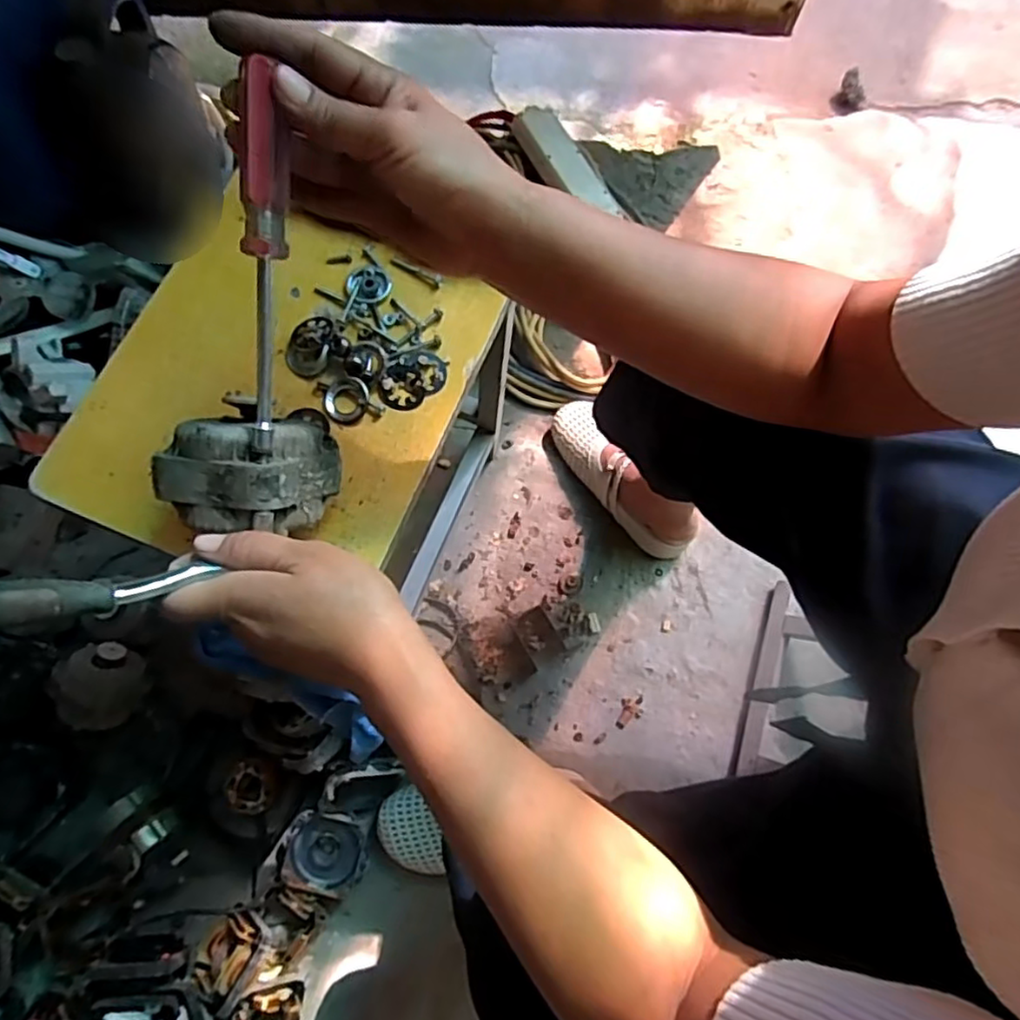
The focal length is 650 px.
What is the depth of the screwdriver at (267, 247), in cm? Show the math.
Opposite edges: (265, 56), (262, 427)
Actual size parallel to the image plane ≈ 18.1 cm
Apparent size = sqrt((265 - 262)^2 + (427 - 56)^2) = 371 px
Depth = focal length * actual size / apparent size = 650 * 18.1 / 371 = 31.7 cm
